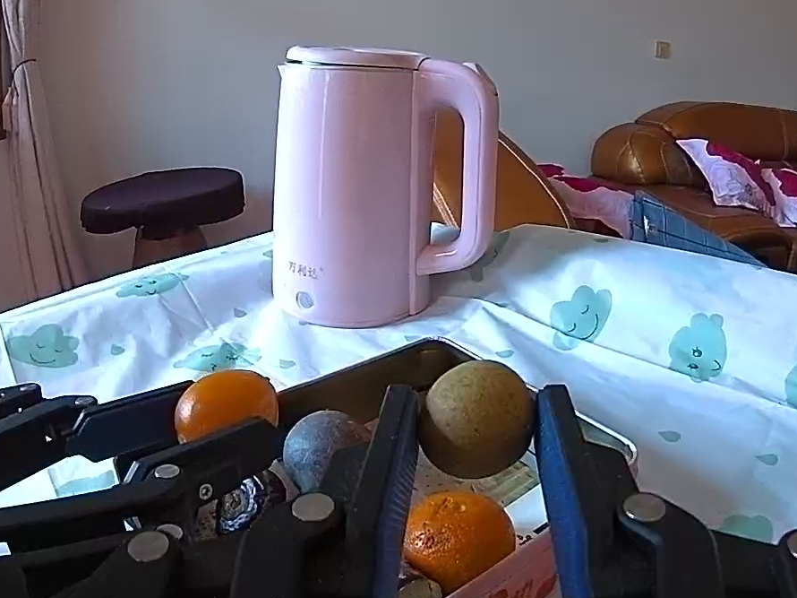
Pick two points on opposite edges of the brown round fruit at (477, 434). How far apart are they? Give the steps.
True size ~ 2.6 cm
Opposite edges: (477, 360), (477, 479)
Apparent size = 479 - 360 = 119 px
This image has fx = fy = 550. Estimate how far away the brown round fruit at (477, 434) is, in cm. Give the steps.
Depth = focal length * true size / apparent size = 550 * 2.6 / 119 = 12.0 cm
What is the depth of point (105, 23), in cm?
171.3
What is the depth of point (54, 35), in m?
1.632
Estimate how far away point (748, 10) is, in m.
2.631
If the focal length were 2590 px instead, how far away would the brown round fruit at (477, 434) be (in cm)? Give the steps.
Depth = focal length * true size / apparent size = 2590 * 2.6 / 119 = 56.6 cm
